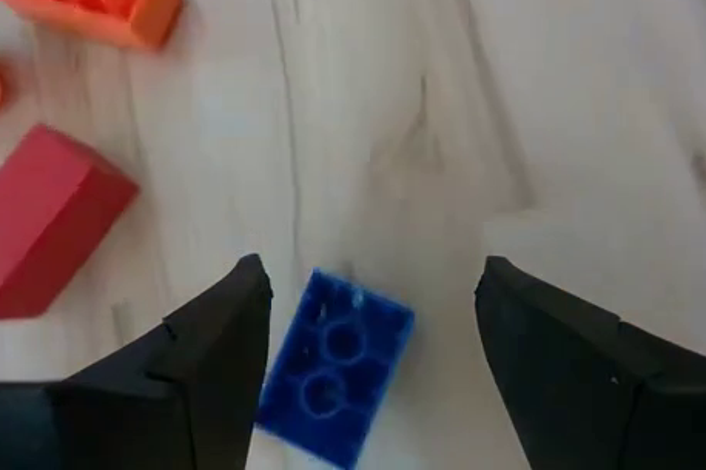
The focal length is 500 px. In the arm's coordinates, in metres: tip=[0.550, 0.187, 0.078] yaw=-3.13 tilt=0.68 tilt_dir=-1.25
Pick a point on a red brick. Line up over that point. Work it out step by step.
Red brick: at (30, 224)
Where the gripper would land: (391, 299)
Gap right in the image ≈ -0.111 m
Gap up in the image ≈ 0.023 m
Image right, in the arm's axes = (cos(yaw), sin(yaw)) = (cos(-3.13), sin(-3.13)) = (-1.000, -0.012)
Image up, in the arm's axes = (-sin(yaw), cos(yaw)) = (0.012, -1.000)
Move = gap right × image right + gap up × image up = -0.111 × (-1.000, -0.012) + 0.023 × (0.012, -1.000) = (0.111, -0.022) m
New position = tip + move = (0.550, 0.187) + (0.111, -0.022) = (0.661, 0.165) m
Length of the move = √(0.111² + (-0.022)²) = 0.113 m
Lined up to begin with (within 0.02 m)? 0.113 ≥ 0.02, so no
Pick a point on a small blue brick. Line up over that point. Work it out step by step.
Small blue brick: at (336, 369)
Where the gripper would land: (391, 299)
Gap right in the image ≈ -0.016 m
Gap up in the image ≈ -0.020 m
Image right, in the arm's axes = (cos(yaw), sin(yaw)) = (cos(-3.13), sin(-3.13)) = (-1.000, -0.012)
Image up, in the arm's axes = (-sin(yaw), cos(yaw)) = (0.012, -1.000)
Move = gap right × image right + gap up × image up = -0.016 × (-1.000, -0.012) + (-0.020) × (0.012, -1.000) = (0.016, 0.020) m
New position = tip + move = (0.550, 0.187) + (0.016, 0.020) = (0.566, 0.207) m
Length of the move = √(0.016² + 0.020²) = 0.026 m
Lined up to begin with (within 0.02 m)? 0.026 ≥ 0.02, so no
